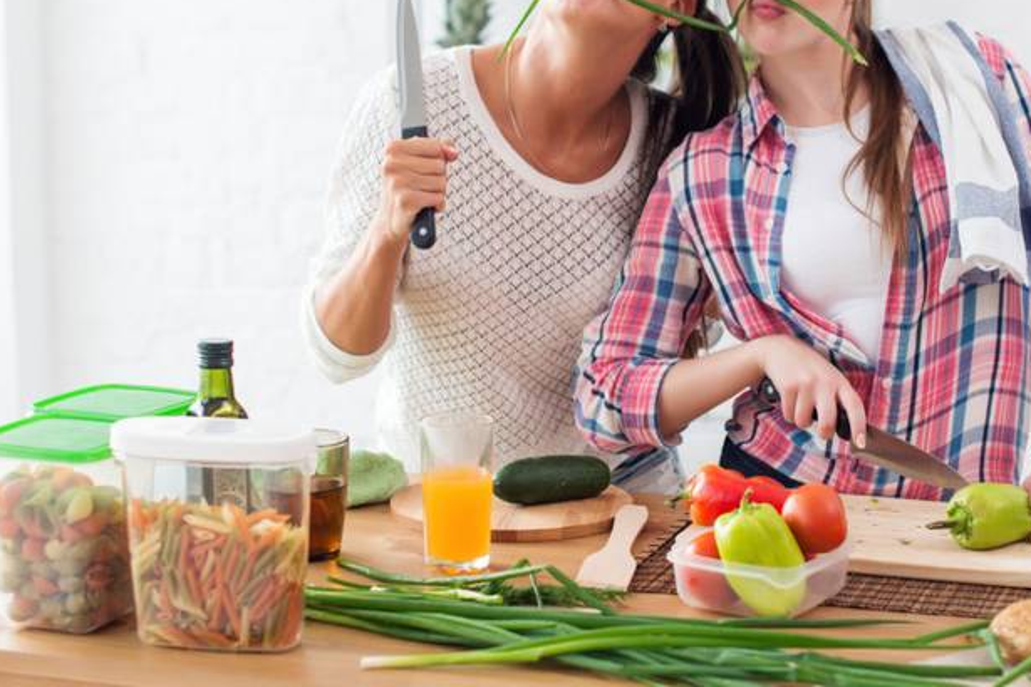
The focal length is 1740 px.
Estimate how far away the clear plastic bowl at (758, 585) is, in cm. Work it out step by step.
Edges: (667, 559), (847, 581)
Physical size ≈ 18.3 cm
Apparent size = √((847 − 667)² + (581 − 559)²) = 181 px
Depth = focal length × physical size / apparent size = 1740 × 18.3 / 181 = 175.9 cm
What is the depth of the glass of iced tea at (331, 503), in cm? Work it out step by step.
Edges: (330, 429), (324, 561)
Physical size ≈ 14.8 cm
Apparent size = √((330 − 324)² + (561 − 429)²) = 132 px
Depth = focal length × physical size / apparent size = 1740 × 14.8 / 132 = 195.1 cm
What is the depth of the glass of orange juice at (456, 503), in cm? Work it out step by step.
Edges: (457, 413), (456, 572)
Physical size ≈ 17.3 cm
Apparent size = √((457 − 456)² + (572 − 413)²) = 159 px
Depth = focal length × physical size / apparent size = 1740 × 17.3 / 159 = 189.3 cm
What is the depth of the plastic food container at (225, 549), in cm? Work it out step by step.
Edges: (213, 418), (213, 651)
Physical size ≈ 21.9 cm
Apparent size = 651 − 418 = 233 px
Depth = focal length × physical size / apparent size = 1740 × 21.9 / 233 = 163.5 cm
